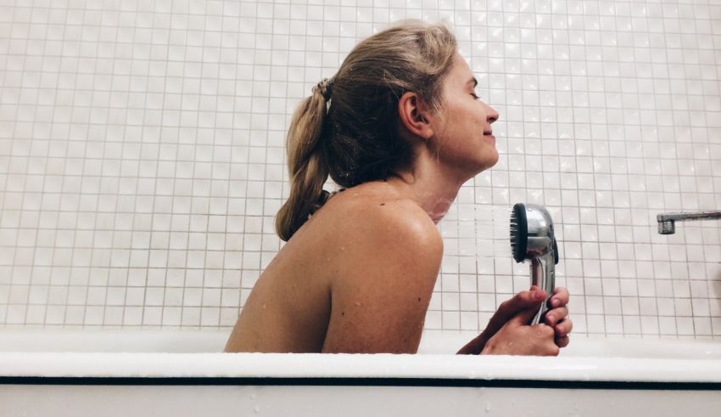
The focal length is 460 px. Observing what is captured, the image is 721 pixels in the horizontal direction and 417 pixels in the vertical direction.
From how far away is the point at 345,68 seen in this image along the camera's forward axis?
2.65ft

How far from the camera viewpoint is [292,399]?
1.24ft

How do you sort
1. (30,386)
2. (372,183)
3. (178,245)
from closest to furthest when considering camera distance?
(30,386)
(372,183)
(178,245)

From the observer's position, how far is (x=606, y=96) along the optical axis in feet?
4.65

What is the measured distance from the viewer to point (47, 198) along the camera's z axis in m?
1.31

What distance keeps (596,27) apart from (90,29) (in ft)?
5.17

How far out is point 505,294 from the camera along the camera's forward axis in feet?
4.19

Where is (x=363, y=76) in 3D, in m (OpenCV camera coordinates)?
(0.00, -0.22, 0.77)

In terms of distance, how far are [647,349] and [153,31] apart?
165 centimetres

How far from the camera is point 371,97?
760mm

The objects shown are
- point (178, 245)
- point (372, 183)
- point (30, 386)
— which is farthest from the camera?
point (178, 245)

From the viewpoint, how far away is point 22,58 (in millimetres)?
1395

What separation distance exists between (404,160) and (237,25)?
0.92 metres

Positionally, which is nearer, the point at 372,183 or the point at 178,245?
the point at 372,183

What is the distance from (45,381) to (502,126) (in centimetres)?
127

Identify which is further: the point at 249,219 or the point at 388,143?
the point at 249,219

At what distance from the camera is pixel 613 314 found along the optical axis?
128cm

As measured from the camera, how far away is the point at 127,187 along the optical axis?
1.32 metres

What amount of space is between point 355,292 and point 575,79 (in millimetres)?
1201

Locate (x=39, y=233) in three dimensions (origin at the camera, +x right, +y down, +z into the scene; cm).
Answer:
(-90, 7, 130)

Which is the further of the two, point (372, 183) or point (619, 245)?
point (619, 245)

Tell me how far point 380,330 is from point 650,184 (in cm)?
119

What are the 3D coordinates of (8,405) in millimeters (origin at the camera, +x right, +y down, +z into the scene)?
(-287, 161, 377)
